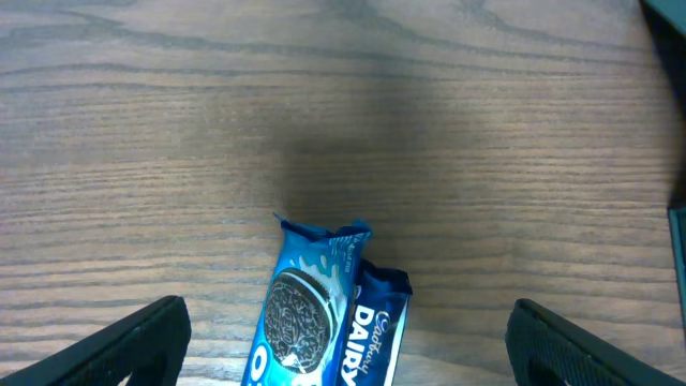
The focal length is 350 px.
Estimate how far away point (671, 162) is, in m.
0.232
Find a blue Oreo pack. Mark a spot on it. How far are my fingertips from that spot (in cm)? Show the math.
Where the fingertips would meet: pixel (342, 316), depth ≈ 9.5 cm
Blue Oreo pack: pixel (298, 341), depth ≈ 16.5 cm
Ahead = object depth - fingertip depth = 16.5 - 9.5 = 7.0 cm
Right of the fingertips ≈ -2.2 cm
Down from the fingertips ≈ 3.7 cm
Distance = sqrt(ahead^2 + right^2 + down^2) = sqrt(7.0^2 + (-2.2)^2 + 3.7^2) = 8.2 cm
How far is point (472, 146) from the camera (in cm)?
23.1
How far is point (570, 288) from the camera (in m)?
0.213
